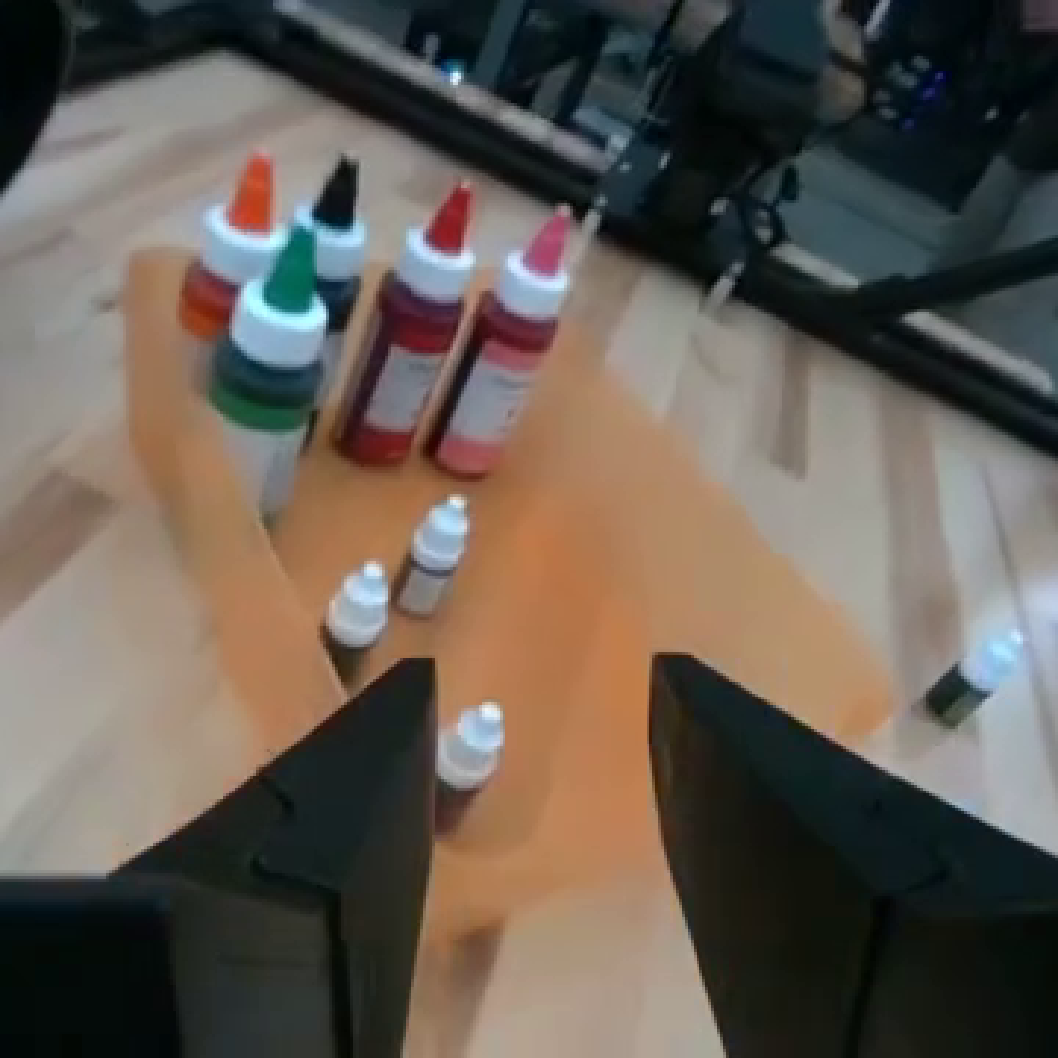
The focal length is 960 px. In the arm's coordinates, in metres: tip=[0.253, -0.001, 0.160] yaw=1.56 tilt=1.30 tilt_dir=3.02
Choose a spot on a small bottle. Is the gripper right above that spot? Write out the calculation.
Small bottle: pixel (442, 533)
Going straight down, the gripper lands: below the picture
Gap right in the picture ≈ 0.027 m
Gap up in the picture ≈ 0.194 m
Picture right, in the arm's axes = (cos(yaw), sin(yaw)) = (cos(1.56), sin(1.56)) = (0.011, 1.000)
Picture up, in the arm's axes = (-sin(yaw), cos(yaw)) = (-1.000, 0.011)
Move = gap right × picture right + gap up × picture up = 0.027 × (0.011, 1.000) + 0.194 × (-1.000, 0.011) = (-0.194, 0.029) m
Target = tip + move = (0.253, -0.001) + (-0.194, 0.029) = (0.059, 0.028) m
Distance to move = √((-0.194)² + 0.029²) = 0.196 m
Lined up (within 0.02 m)? 0.196 ≥ 0.02, so no
